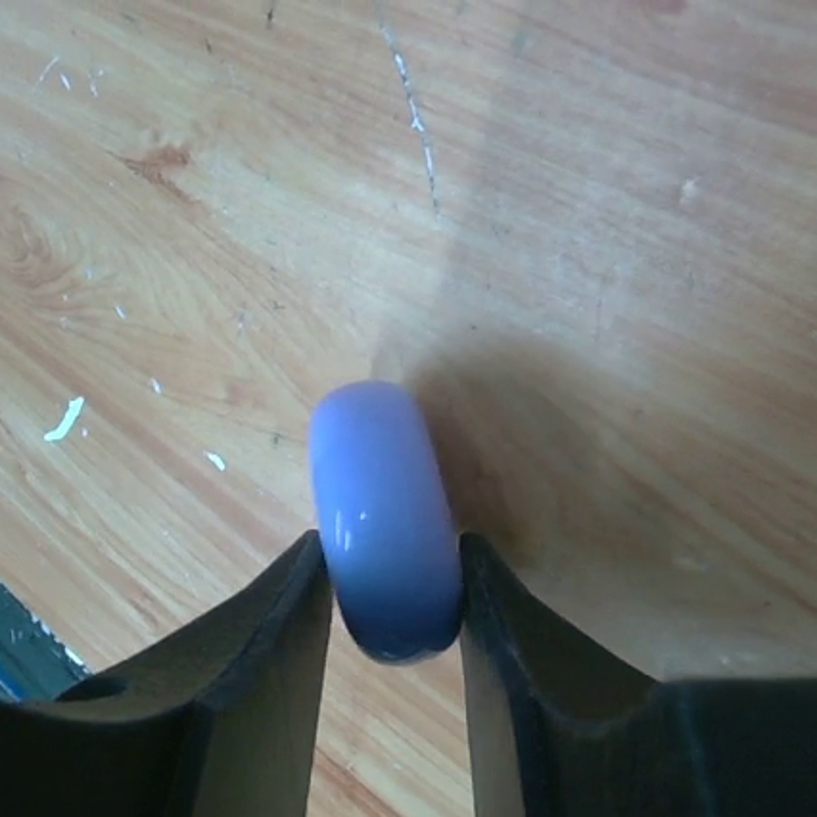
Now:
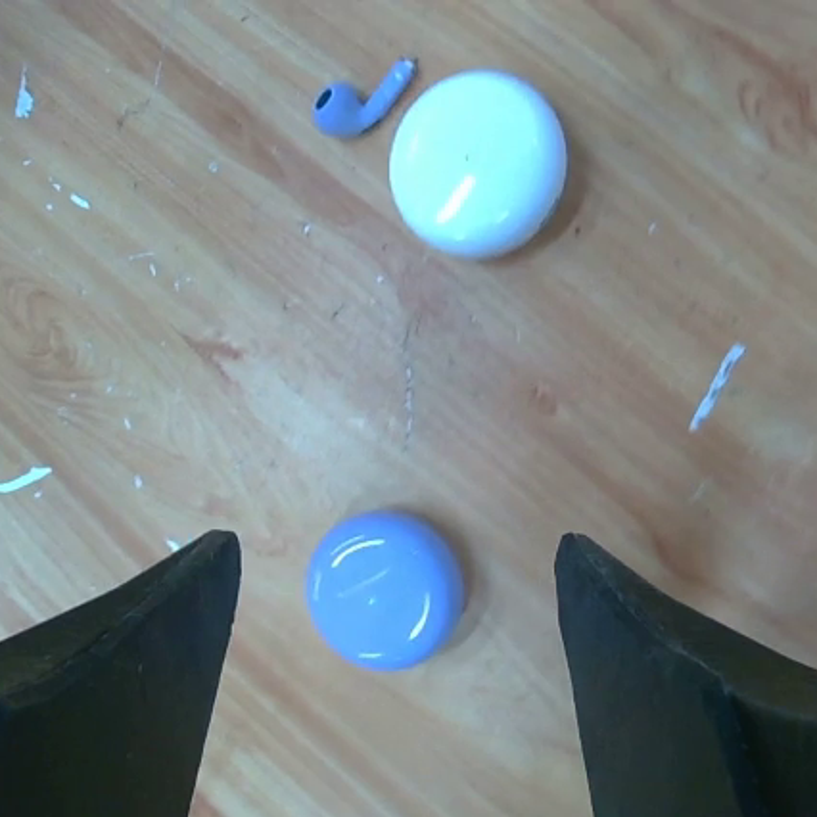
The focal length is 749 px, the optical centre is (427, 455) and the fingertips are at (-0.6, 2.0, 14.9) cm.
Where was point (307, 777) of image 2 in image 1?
[460, 751]
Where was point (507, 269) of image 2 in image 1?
out of view
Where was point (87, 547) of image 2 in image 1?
[143, 483]
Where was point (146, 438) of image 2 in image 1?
[142, 323]
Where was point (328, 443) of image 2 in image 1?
[331, 244]
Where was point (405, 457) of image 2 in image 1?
[441, 220]
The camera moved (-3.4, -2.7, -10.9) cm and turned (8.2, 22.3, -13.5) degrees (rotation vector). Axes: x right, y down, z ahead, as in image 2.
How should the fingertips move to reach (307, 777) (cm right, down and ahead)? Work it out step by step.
Match in image 1: (460, 751)
Lens distortion: small
With the camera's turn undone = (460, 751) rotated by (-8.2, -22.3, 13.5) degrees = (52, 877)
Shift in x = 52 - 307 = -255 px
Pixels from centre = 52 - 427 = -375 px
Depth = (focal length * move right - pixels from centre * move ahead) / shift = (749 * (-3.4) - (-375) * (-10.9)) / (-255) = (-2546.6 - 4087.5) / (-255) = -6634.1 / (-255) = 26.0 cm
Right of the camera = (x - centre x) * depth / focal length = (307 - 427) * 26.0 / 749 = -4.2 cm
Down from the camera = (y - centre y) * depth / focal length = (777 - 455) * 26.0 / 749 = 11.2 cm
Offset = (right, down, depth) - fingertips = (-4.2, 11.2, 26.0) - (-0.6, 2.0, 14.9) = (-3.6, 9.2, 11.1) cm
If I closed now, would that point be between the fingertips? no
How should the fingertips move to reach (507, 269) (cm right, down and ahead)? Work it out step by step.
Match in image 1: out of view, so can't triangulate
Depth ~ 22.0 cm
Right of the camera = (x - centre x) * depth / focal length = (507 - 427) * 22.0 / 749 = 2.3 cm
Down from the camera = (y - centre y) * depth / focal length = (269 - 455) * 22.0 / 749 = -5.5 cm
Offset = (right, down, depth) - fingertips = (2.3, -5.5, 22.0) - (-0.6, 2.0, 14.9) = (2.9, -7.5, 7.1) cm
If I closed now, would that point be between the fingertips? no
